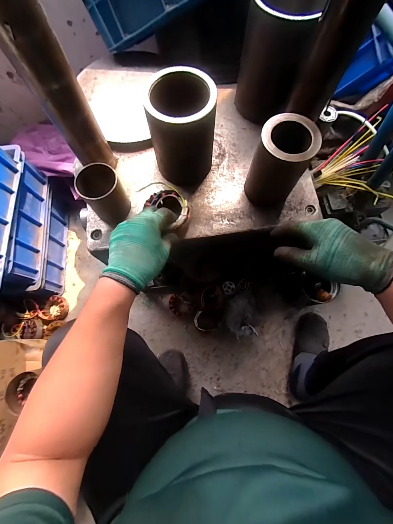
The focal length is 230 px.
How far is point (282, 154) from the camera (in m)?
0.363
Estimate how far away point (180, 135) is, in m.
0.368
